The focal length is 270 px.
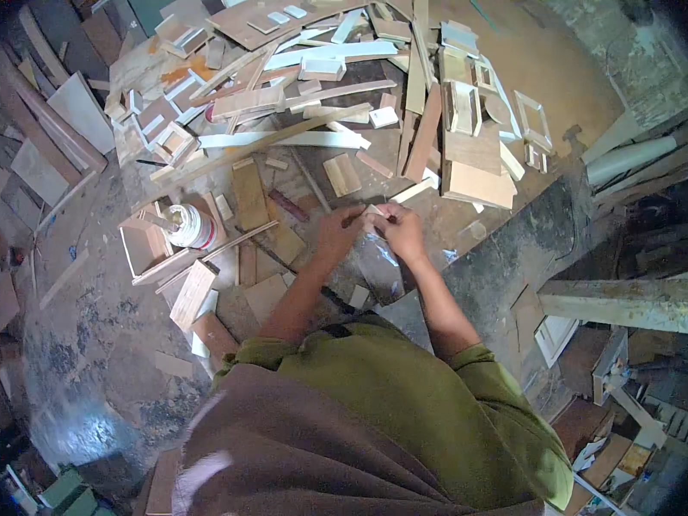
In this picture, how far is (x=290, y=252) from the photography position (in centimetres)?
54.5

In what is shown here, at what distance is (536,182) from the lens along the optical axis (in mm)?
608

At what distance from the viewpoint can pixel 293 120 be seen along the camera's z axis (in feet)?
1.680

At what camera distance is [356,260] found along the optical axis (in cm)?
54.1

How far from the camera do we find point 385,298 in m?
0.542

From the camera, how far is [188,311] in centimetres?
50.0

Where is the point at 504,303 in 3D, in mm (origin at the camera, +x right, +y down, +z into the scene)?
(1136, 326, 1600)

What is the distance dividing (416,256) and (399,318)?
3.812 ft

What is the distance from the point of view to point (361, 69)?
534 millimetres

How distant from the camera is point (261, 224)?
1.762ft

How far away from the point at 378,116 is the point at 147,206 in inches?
23.03

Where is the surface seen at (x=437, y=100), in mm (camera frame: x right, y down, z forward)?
(228, -379, 528)

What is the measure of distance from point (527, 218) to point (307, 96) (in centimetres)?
186.2

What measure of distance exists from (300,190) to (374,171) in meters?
0.163

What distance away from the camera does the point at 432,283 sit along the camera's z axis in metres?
0.396

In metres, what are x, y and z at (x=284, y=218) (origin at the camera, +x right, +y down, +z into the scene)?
(-0.126, -0.083, 0.546)

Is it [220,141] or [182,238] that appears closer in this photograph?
[182,238]

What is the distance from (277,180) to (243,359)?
1.257 ft

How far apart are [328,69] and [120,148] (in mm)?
632

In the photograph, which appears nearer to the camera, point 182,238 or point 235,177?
point 182,238
